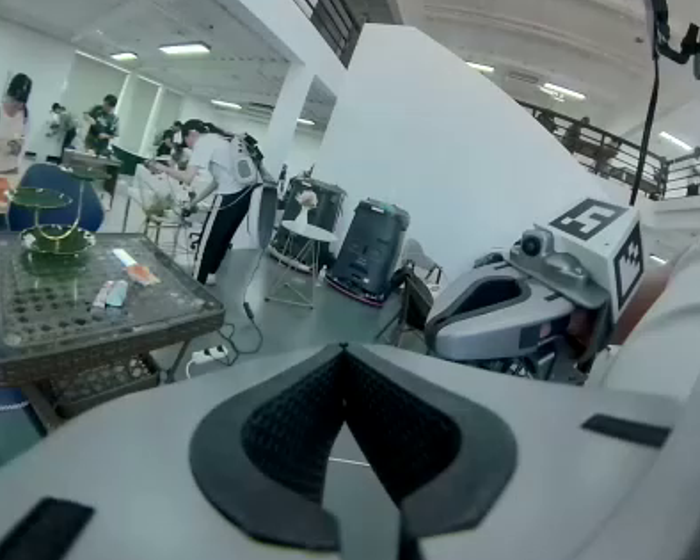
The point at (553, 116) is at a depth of 3.84 meters.
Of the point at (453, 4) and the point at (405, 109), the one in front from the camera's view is the point at (405, 109).
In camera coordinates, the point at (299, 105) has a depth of 2.72 meters.
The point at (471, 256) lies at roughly 3.17 meters from the camera.
